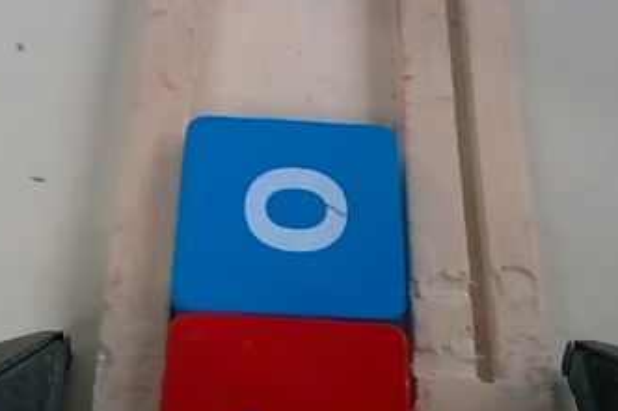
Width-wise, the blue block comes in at 3.1 cm.
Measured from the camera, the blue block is 10.0 cm away.
